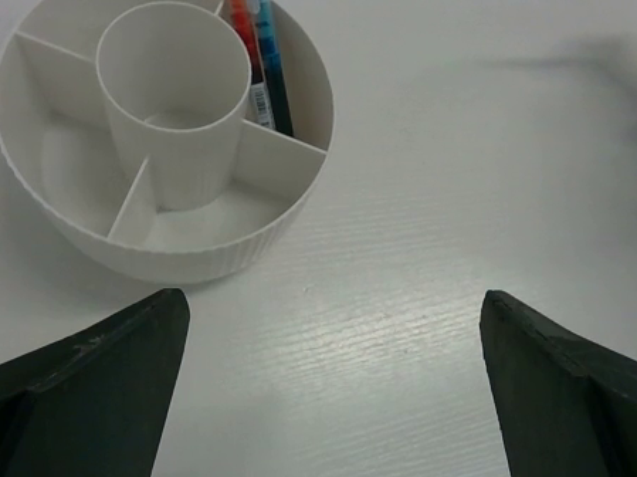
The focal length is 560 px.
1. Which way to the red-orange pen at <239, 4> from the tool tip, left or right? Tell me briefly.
Easy: left.
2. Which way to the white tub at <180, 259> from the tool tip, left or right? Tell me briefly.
Easy: left.
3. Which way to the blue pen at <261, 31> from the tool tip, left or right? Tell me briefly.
Easy: left.
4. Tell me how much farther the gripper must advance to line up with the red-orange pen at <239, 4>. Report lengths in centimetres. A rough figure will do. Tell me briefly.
Roughly 17 centimeters ahead of the tips.
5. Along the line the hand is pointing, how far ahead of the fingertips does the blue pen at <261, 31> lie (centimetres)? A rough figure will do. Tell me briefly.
Approximately 17 centimeters.
